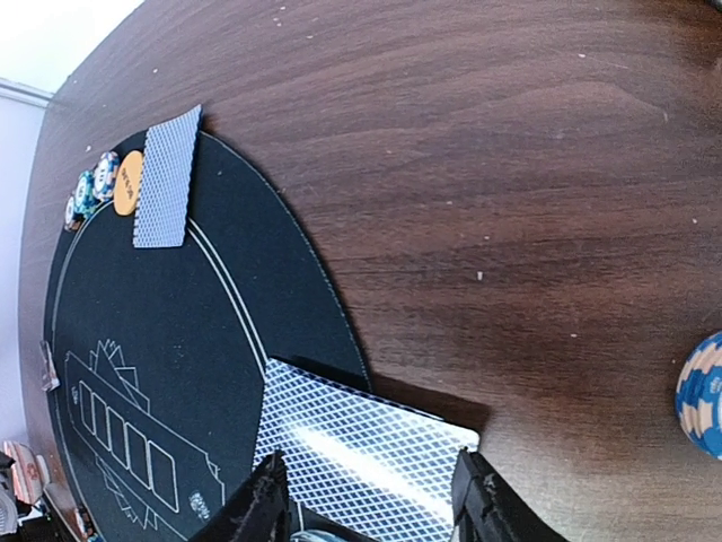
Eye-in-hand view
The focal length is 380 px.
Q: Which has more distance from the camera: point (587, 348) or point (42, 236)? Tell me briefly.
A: For point (42, 236) versus point (587, 348), the deeper object is point (42, 236).
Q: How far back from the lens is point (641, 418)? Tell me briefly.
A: The range from the camera to point (641, 418) is 95 mm.
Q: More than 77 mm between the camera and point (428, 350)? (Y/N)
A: Y
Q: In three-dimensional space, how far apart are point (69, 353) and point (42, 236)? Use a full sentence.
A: Measured point to point, point (69, 353) and point (42, 236) are 211 mm apart.
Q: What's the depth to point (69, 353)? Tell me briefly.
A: The photo places point (69, 353) at a depth of 303 mm.
